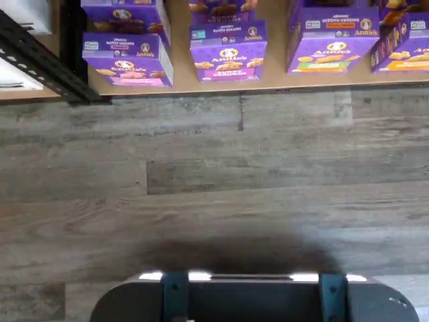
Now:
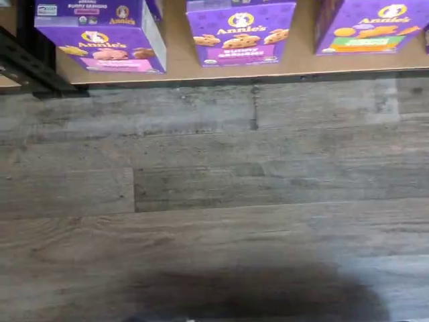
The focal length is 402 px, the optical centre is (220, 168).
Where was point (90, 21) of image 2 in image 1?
[122, 54]
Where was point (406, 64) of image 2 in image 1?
[355, 81]
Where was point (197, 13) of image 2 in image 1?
[197, 49]
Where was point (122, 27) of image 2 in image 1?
[144, 58]
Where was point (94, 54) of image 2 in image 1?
[121, 74]
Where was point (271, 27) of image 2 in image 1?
[250, 57]
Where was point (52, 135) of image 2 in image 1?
[82, 134]
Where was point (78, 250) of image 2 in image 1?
[103, 224]
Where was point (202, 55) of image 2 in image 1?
[201, 75]
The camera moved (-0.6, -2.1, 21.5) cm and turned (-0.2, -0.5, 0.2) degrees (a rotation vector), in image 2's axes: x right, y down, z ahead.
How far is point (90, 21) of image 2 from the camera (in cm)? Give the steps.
In image 1: (122, 54)
Lens distortion: small
With the camera's turn undone = (122, 54) rotated by (0.2, 0.5, -0.2) degrees = (125, 53)
Parallax in x = 125 - 90 = 35 px
Pixels from centre = 125 - 220 = -95 px
Depth = (focal length · move right - pixels from centre · move ahead) / parallax = (402 · (-0.6) - (-95) · 21.5) / 35 = (-241.2 - (-2042.5)) / 35 = 1801.3 / 35 = 51.5 cm
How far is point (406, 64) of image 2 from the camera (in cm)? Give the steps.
In image 1: (355, 81)
Lens distortion: small
With the camera's turn undone = (355, 81) rotated by (0.2, 0.5, -0.2) degrees = (359, 79)
Parallax in x = 359 - 406 = -47 px
Pixels from centre = 359 - 220 = 139 px
Depth = (focal length · move right - pixels from centre · move ahead) / parallax = (402 · (-0.6) - 139 · 21.5) / (-47) = (-241.2 - 2988.5) / (-47) = -3229.7 / (-47) = 68.7 cm
